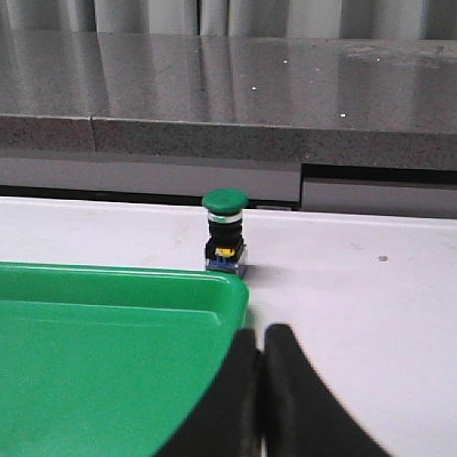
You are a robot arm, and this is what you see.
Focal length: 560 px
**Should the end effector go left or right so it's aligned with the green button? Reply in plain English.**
Left, that's it.

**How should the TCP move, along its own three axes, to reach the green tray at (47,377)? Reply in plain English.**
The green tray is 143 millimetres left, 161 millimetres down and 218 millimetres forward.

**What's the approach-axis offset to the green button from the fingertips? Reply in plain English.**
Estimated 333 millimetres.

